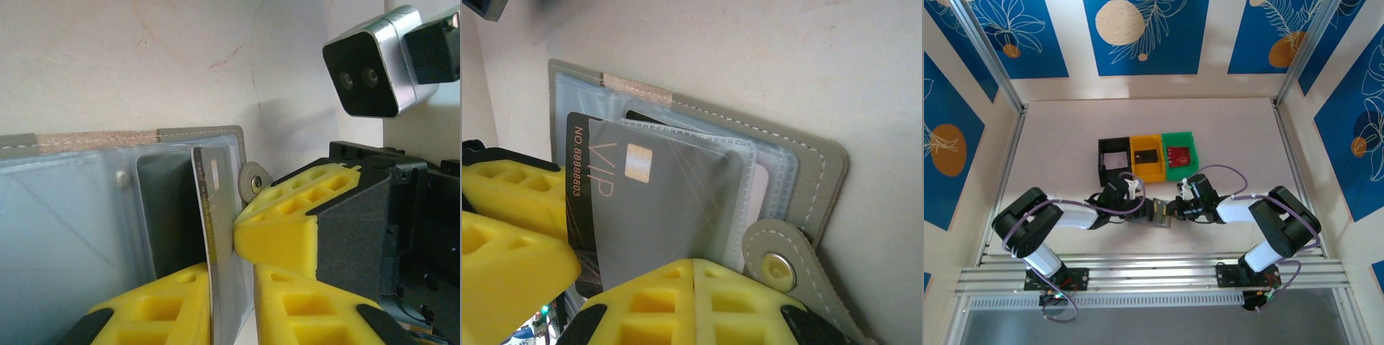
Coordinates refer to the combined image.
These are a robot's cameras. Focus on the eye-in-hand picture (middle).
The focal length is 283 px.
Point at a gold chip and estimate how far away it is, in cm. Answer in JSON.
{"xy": [638, 164], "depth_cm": 9.1}
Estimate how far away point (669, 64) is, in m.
0.102
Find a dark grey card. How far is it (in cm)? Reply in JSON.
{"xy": [642, 216], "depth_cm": 9.5}
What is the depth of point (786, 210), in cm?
7.0
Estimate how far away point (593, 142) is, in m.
0.095
